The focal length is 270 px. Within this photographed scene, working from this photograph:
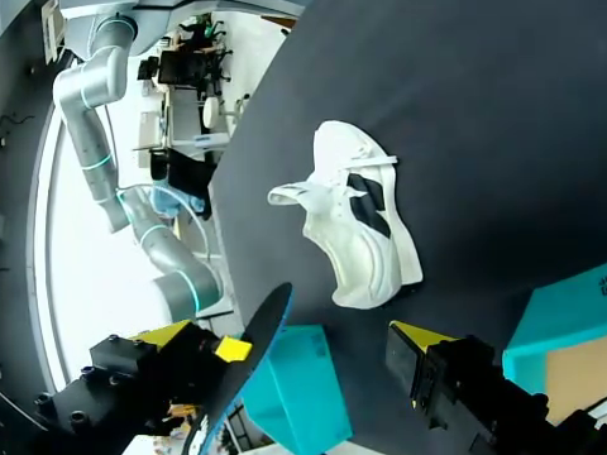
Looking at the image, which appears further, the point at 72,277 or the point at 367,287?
the point at 72,277

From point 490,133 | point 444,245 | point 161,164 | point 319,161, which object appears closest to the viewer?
point 490,133

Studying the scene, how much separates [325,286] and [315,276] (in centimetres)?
3.6

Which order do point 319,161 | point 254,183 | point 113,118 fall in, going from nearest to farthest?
point 319,161 → point 254,183 → point 113,118

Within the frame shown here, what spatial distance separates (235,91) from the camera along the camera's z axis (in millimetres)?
2927

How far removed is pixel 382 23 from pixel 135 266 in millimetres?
3272

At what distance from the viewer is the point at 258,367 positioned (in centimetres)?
23.5

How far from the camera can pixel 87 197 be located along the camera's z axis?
2602 millimetres

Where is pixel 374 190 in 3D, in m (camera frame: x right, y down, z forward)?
(0.097, -0.050, 0.350)

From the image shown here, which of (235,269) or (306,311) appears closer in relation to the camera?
(306,311)

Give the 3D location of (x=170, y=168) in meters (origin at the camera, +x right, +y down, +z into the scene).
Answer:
(-1.090, -0.483, 1.964)

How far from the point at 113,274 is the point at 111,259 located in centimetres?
18.5

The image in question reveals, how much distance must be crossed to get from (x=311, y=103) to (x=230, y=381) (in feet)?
1.629

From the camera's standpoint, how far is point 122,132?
3069 mm

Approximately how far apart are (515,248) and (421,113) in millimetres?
208

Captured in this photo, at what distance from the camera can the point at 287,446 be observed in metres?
0.481

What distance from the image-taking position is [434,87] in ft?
0.933

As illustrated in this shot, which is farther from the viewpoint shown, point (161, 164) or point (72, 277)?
point (72, 277)

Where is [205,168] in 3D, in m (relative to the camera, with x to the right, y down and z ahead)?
(-0.923, -0.556, 2.367)

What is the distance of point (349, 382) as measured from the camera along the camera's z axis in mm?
487

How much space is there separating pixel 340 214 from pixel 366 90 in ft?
0.719

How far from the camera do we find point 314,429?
1.468 ft

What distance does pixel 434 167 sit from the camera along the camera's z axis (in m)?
0.310
